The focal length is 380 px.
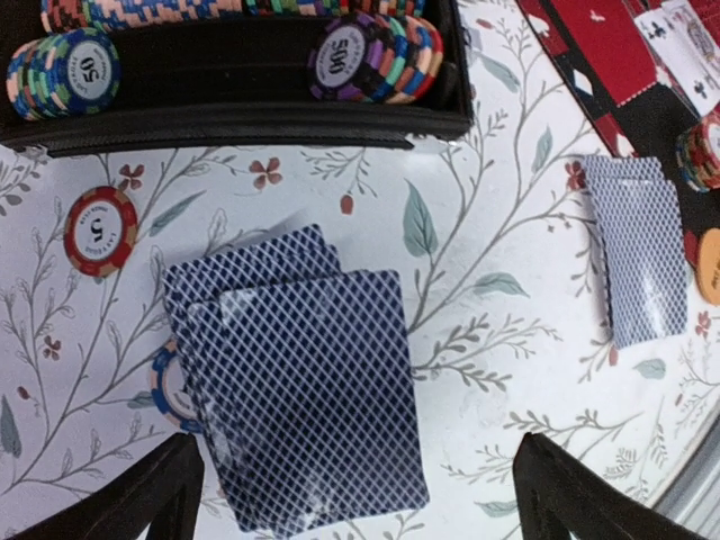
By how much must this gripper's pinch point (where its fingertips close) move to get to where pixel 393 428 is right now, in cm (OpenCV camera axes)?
(1.1, 0.2, 2.5)

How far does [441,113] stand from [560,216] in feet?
0.266

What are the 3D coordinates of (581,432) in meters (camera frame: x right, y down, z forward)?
(0.109, 0.081, 0.153)

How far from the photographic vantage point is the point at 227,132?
0.444 feet

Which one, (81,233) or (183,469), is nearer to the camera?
(183,469)

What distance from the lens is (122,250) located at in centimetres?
14.0

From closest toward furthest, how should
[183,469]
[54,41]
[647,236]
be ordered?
[183,469] → [54,41] → [647,236]

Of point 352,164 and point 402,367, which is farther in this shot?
point 352,164

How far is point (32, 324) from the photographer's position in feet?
0.441

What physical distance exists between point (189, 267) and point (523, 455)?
121mm

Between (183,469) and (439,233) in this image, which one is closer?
(183,469)

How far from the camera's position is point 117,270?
141 millimetres

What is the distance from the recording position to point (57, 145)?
0.422ft

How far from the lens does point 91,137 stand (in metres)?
0.128

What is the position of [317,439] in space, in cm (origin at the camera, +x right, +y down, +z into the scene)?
(-1.3, 5.8, 11.9)

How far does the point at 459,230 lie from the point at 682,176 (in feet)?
0.534

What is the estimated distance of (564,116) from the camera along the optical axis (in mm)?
168

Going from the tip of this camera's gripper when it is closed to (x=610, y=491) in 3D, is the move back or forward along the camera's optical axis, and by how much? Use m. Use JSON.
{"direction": "back", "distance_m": 0.036}

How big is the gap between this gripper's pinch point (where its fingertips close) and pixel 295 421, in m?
0.034

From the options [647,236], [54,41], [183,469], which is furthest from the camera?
[647,236]

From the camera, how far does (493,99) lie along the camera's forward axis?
6.49 inches

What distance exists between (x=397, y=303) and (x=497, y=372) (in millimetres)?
66

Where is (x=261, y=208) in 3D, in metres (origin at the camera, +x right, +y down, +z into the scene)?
(-0.038, -0.023, 0.150)

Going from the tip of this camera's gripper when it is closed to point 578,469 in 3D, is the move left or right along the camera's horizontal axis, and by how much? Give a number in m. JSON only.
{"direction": "right", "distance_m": 0.049}

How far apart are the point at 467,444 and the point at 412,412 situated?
1.95 inches

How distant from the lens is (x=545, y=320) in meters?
0.156

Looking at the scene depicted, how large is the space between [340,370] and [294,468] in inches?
1.52
